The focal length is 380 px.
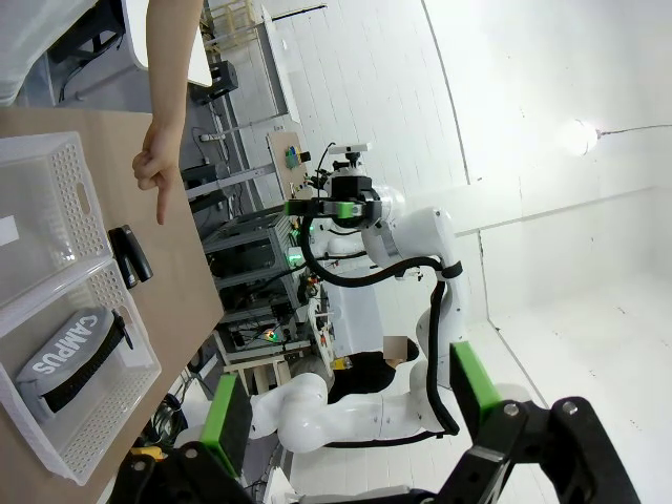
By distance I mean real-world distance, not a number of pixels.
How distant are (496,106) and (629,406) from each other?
116.24 inches

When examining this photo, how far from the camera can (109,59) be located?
5.788 ft

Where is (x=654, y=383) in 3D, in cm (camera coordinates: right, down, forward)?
(249.4, 98.9, 211.9)

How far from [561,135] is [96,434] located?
4.22 meters

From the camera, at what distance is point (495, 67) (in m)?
3.21

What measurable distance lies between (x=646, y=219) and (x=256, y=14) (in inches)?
191.52

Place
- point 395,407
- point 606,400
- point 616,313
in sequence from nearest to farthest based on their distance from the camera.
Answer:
point 395,407, point 606,400, point 616,313

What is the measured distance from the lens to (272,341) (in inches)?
115.44

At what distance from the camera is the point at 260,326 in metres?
2.98

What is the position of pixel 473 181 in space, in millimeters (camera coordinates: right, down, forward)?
(1362, -771, 3613)

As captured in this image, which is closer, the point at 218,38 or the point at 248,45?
the point at 218,38

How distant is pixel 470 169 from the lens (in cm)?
358.3

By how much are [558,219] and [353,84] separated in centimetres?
256.6

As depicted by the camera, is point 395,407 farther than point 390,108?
No

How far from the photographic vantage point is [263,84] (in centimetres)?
351.2

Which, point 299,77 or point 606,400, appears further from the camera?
point 299,77

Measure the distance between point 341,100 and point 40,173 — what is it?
11.083 feet

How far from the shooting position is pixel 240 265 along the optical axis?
2.78 meters

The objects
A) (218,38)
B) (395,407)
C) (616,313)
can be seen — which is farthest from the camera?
(616,313)

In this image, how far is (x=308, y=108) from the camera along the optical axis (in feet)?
11.64

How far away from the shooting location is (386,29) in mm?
3212

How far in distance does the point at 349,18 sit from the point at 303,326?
2898mm

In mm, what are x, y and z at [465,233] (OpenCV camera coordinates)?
(1326, -251, 3786)
